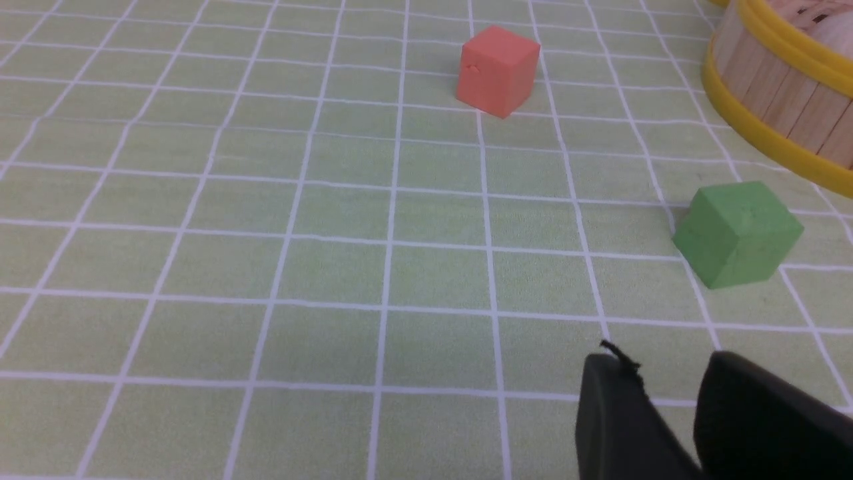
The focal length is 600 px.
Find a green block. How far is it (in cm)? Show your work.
Pixel: (738, 232)
Endpoints: (694, 270), (775, 195)
Size in pixels = √((775 − 694)² + (270 − 195)²) = 110 px
Physical size ≈ 4.9 cm
Depth = focal length × physical size ÷ size in pixels = 600 × 4.9 ÷ 110 = 26.7 cm
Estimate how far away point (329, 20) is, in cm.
43.9
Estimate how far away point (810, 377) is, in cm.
25.1
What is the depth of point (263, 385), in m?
0.228
